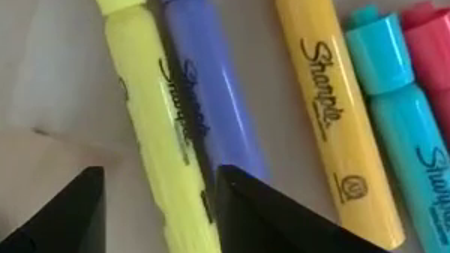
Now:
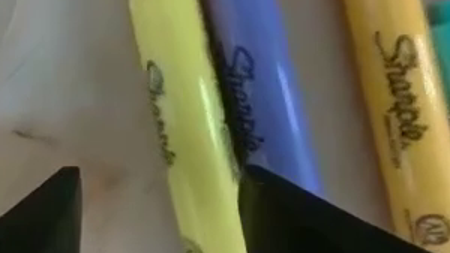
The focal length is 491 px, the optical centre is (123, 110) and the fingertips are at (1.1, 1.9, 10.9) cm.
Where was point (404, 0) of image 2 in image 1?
[322, 14]
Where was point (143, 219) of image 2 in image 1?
[129, 192]
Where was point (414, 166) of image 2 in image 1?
[337, 140]
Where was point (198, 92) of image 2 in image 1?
[160, 95]
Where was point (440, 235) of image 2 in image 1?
[359, 191]
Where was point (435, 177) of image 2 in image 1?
[353, 147]
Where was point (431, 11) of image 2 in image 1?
[344, 20]
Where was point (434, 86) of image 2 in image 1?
[348, 77]
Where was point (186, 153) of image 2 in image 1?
[154, 141]
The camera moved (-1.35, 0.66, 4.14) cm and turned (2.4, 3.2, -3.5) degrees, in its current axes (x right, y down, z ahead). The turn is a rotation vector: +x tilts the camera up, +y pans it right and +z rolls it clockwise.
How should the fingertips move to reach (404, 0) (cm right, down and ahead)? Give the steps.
Same point in image 1: (322, 14)
Lens distortion: small
Corrected for the turn = (322, 14) rotated by (-2.4, -3.2, 3.5) degrees = (294, 48)
Shift in x = 294 - 404 = -110 px
Pixels from centre = 294 - 123 = 171 px
Depth = (focal length · move right - pixels from centre · move ahead) / shift = (491 · (-1.35) - 171 · 4.14) / (-110) = (-662.85 - 707.94) / (-110) = -1370.79 / (-110) = 12.5 cm
Right of the camera = (x - centre x) · depth / focal length = (404 - 123) · 12.5 / 491 = 7.2 cm
Down from the camera = (y - centre y) · depth / focal length = (0 - 110) · 12.5 / 491 = -2.8 cm
Offset = (right, down, depth) - fingertips = (7.2, -2.8, 12.5) - (1.1, 1.9, 10.9) = (6.1, -4.7, 1.6) cm
Between the fingers? no
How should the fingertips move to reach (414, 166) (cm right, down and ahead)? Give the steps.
Same point in image 1: (337, 140)
Lens distortion: small
Corrected for the turn = (337, 140) rotated by (-2.4, -3.2, 3.5) degrees = (303, 172)
Shift in x = 303 - 414 = -111 px
Pixels from centre = 303 - 123 = 180 px
Depth = (focal length · move right - pixels from centre · move ahead) / shift = (491 · (-1.35) - 180 · 4.14) / (-111) = (-662.85 - 745.2) / (-111) = -1408.05 / (-111) = 12.7 cm
Right of the camera = (x - centre x) · depth / focal length = (414 - 123) · 12.7 / 491 = 7.5 cm
Down from the camera = (y - centre y) · depth / focal length = (166 - 110) · 12.7 / 491 = 1.4 cm
Offset = (right, down, depth) - fingertips = (7.5, 1.4, 12.7) - (1.1, 1.9, 10.9) = (6.4, -0.5, 1.8) cm
Between the fingers? no
